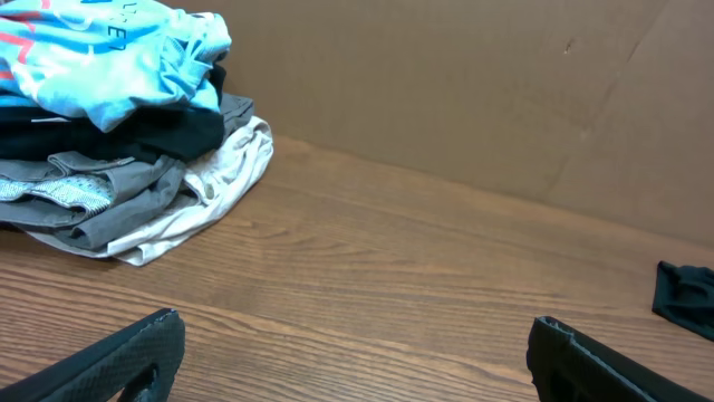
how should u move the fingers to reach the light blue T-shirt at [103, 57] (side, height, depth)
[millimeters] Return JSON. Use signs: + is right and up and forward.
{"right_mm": -232, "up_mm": 47, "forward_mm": 278}
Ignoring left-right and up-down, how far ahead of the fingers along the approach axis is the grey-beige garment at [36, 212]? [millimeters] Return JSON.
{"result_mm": 169}
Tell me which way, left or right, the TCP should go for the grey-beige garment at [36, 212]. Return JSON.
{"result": "left"}
